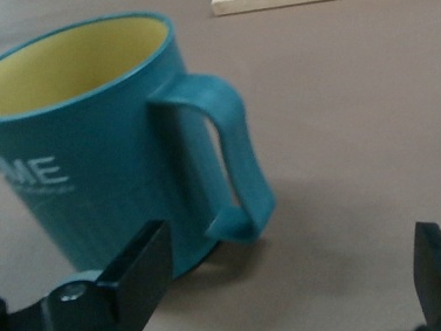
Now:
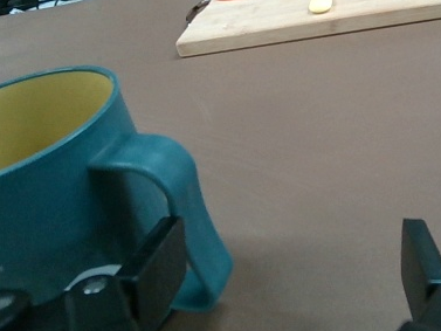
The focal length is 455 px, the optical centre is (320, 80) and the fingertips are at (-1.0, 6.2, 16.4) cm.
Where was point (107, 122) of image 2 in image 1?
[162, 62]
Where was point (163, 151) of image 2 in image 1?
[216, 89]
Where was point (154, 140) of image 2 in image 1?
[208, 80]
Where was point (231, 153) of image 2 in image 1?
[267, 106]
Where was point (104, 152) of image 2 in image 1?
[161, 88]
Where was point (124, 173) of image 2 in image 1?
[179, 109]
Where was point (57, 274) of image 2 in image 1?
[122, 196]
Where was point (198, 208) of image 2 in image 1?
[246, 146]
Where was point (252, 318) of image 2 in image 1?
[291, 253]
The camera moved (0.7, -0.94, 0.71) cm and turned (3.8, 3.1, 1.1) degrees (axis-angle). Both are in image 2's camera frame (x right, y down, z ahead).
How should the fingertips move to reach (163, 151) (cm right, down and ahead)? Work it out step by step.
Match in image 1: (216, 89)
Lens distortion: small
With the camera's turn undone = (216, 89) rotated by (-3.8, -3.1, -1.1) degrees = (190, 122)
Parallax in y = 122 − 151 = -29 px
Pixels from centre = 122 − 80 = 42 px
Depth = (focal length × move down − pixels from centre × move ahead) ÷ parallax = (455 × (-0.94) − 42 × 0.71) ÷ (-29) = (-427.7 − 29.82) ÷ (-29) = -457.52 ÷ (-29) = 15.8 cm
Right of the camera = (x − centre x) × depth ÷ focal length = (163 − 320) × 15.8 ÷ 455 = -5.5 cm
Down from the camera = (y − centre y) × depth ÷ focal length = (151 − 80) × 15.8 ÷ 455 = 2.5 cm
From the fingertips = (right, down, depth) − fingertips = (-5.5, 2.5, 15.8) − (-1.0, 6.2, 16.4) = (-4.5, -3.7, -0.6) cm
Would the fingertips close on that exact spot? no
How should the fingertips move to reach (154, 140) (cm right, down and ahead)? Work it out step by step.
Match in image 1: (208, 80)
Lens distortion: small
With the camera's turn undone = (208, 80) rotated by (-3.8, -3.1, -1.1) degrees = (182, 113)
Parallax in x = 182 − 154 = 28 px
Pixels from centre = 182 − 320 = -138 px
Depth = (focal length × move right − pixels from centre × move ahead) ÷ parallax = (455 × 0.7 − (-138) × 0.71) ÷ 28 = (318.5 − (-97.98)) ÷ 28 = 416.48 ÷ 28 = 14.9 cm
Right of the camera = (x − centre x) × depth ÷ focal length = (154 − 320) × 14.9 ÷ 455 = -5.4 cm
Down from the camera = (y − centre y) × depth ÷ focal length = (140 − 80) × 14.9 ÷ 455 = 2.0 cm
From the fingertips = (right, down, depth) − fingertips = (-5.4, 2.0, 14.9) − (-1.0, 6.2, 16.4) = (-4.4, -4.2, -1.5) cm
Would the fingertips close on that exact spot? no
